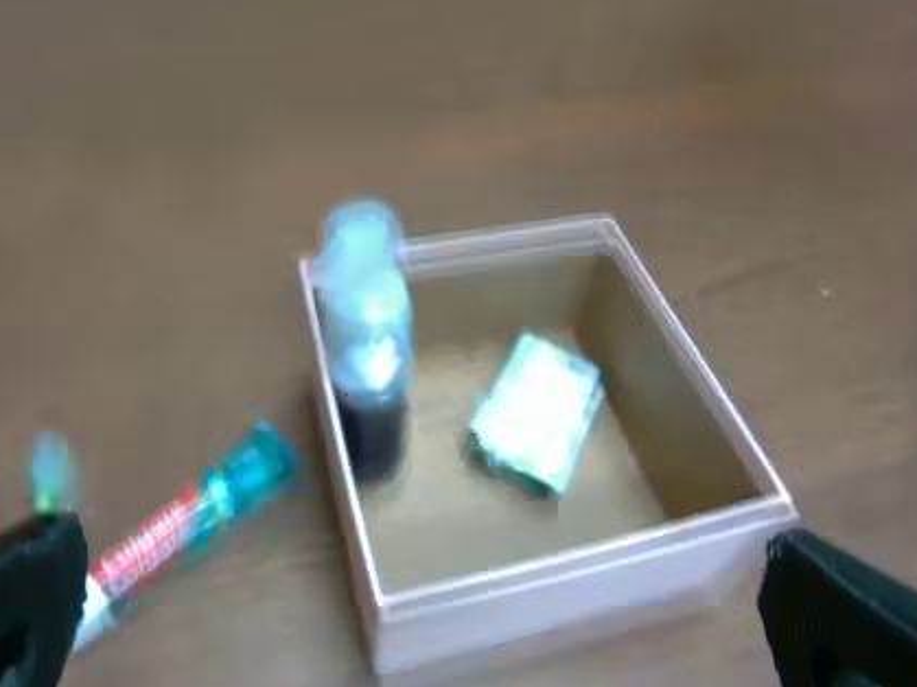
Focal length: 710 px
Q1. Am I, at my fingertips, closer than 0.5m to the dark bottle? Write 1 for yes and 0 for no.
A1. 1

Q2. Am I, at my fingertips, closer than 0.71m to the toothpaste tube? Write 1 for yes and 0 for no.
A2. 1

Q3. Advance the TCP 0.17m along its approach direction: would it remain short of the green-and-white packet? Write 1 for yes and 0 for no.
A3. 1

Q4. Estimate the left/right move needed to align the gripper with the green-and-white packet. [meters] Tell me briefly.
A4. 0.068m right, approximately.

